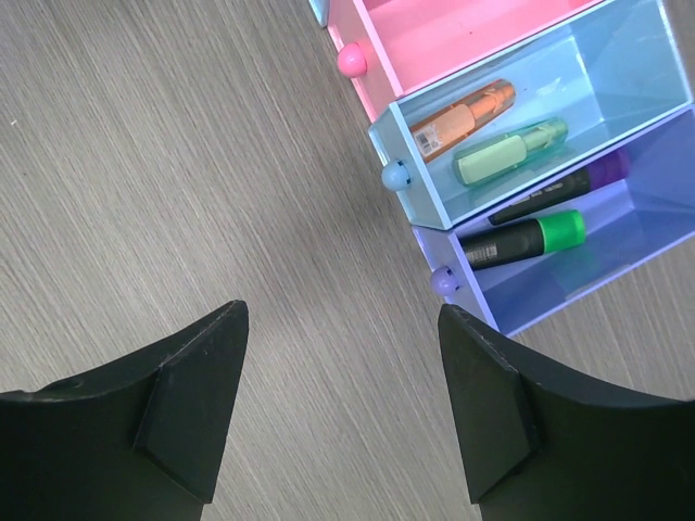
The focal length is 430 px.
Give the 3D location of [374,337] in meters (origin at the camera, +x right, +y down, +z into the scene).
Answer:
(0.018, 0.057, 0.314)

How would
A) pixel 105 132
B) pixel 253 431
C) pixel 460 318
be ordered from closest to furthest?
pixel 460 318 → pixel 105 132 → pixel 253 431

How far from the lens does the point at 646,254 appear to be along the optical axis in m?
0.259

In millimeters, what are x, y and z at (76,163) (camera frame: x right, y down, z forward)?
(-178, -63, 275)

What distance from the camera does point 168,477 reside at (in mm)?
86

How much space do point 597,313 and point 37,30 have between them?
43.9 cm

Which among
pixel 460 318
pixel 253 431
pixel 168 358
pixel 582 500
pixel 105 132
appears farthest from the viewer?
pixel 253 431

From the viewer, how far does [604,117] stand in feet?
1.013

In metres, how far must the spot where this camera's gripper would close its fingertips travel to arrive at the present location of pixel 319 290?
0.157

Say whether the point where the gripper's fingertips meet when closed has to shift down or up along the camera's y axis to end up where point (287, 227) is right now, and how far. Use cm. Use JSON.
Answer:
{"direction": "up", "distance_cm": 4.1}

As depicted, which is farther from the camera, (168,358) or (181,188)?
(181,188)

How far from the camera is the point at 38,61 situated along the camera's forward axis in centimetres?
26.5

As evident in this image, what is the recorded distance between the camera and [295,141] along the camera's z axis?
0.953ft

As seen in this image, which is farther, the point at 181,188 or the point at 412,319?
the point at 412,319

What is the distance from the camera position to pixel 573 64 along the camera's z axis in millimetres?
303

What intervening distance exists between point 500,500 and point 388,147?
0.723ft

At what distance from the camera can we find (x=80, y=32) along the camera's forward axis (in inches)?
10.47

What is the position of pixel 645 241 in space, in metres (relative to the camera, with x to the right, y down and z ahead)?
(0.193, -0.012, 0.273)

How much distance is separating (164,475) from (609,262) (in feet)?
0.921

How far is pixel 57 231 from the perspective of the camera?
278mm

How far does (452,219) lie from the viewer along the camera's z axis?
0.780 feet

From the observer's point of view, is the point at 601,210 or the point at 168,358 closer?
the point at 168,358

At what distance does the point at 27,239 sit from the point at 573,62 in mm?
396

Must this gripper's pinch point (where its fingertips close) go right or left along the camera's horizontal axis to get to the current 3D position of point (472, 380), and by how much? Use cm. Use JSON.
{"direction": "right", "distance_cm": 3.4}

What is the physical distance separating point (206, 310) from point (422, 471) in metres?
0.208

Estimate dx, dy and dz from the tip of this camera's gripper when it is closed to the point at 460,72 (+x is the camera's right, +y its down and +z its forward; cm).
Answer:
(6.3, -11.9, 7.7)

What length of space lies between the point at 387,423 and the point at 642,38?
1.003ft
